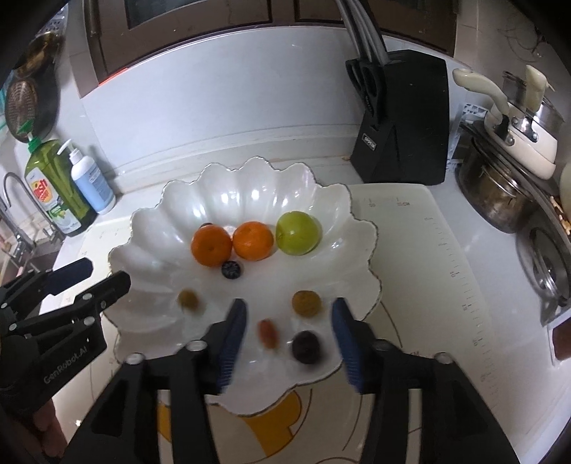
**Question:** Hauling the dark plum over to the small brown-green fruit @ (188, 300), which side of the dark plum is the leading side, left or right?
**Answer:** left

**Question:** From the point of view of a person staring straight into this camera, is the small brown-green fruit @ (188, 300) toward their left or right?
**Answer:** right

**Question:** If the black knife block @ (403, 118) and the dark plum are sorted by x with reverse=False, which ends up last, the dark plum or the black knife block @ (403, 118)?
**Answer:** the black knife block

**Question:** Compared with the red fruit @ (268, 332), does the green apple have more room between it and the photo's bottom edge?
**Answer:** yes

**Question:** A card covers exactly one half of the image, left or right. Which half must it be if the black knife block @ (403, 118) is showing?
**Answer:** left

